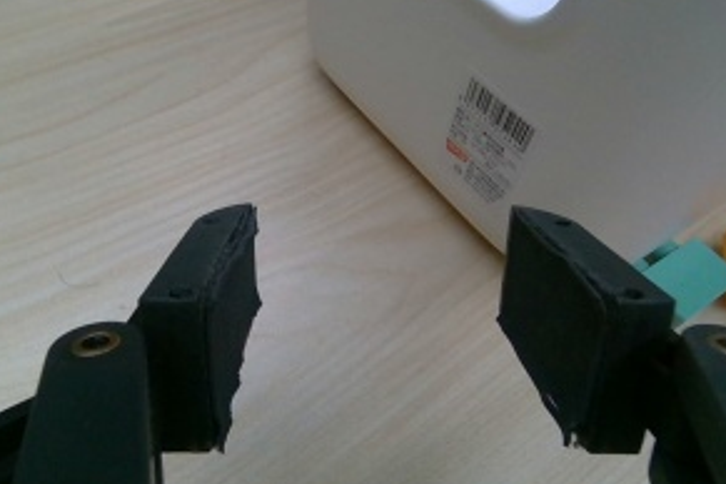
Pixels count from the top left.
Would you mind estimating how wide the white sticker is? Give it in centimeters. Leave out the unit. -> 2.5
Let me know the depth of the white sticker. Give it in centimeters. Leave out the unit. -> 15.6
